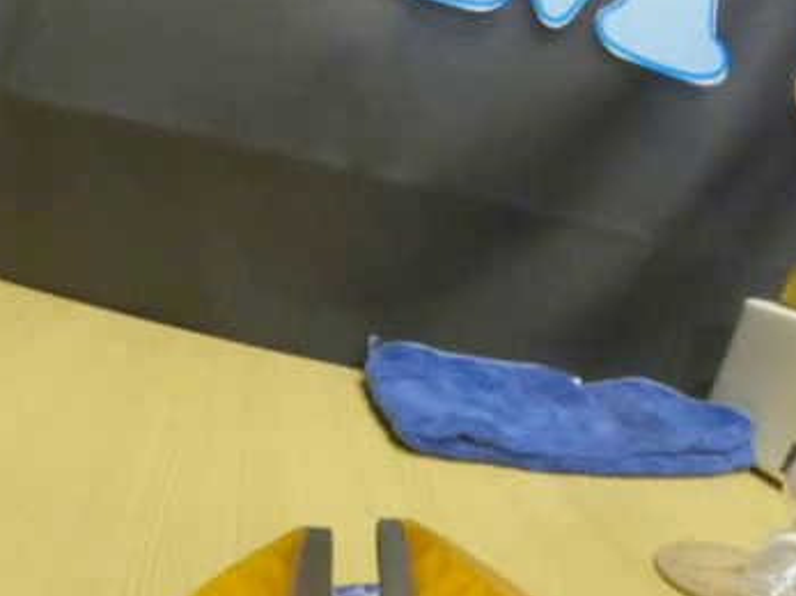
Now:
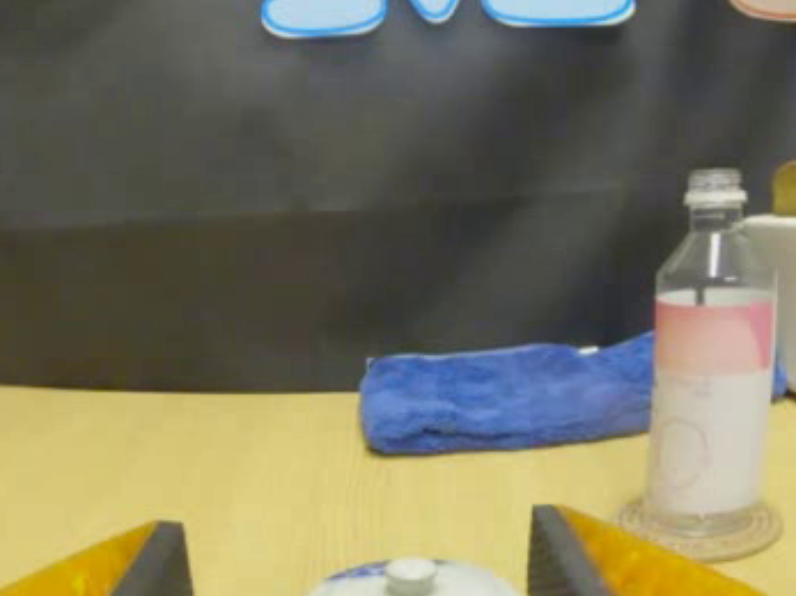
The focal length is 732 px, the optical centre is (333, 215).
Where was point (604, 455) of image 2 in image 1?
[611, 494]
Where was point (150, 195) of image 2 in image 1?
[200, 108]
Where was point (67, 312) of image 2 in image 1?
[61, 209]
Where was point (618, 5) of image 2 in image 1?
[713, 69]
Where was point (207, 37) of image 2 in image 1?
out of view
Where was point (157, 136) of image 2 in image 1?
[229, 48]
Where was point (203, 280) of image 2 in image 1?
[225, 213]
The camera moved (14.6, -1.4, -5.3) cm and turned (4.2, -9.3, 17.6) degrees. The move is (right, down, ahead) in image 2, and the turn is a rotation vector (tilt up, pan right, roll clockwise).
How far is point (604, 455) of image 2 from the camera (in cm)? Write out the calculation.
Same point in image 1: (611, 494)
Lens distortion: too large to triangulate
Depth ~ 45.6 cm
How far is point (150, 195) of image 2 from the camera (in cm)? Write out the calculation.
Same point in image 1: (200, 108)
Lens distortion: too large to triangulate
Depth ~ 70.7 cm
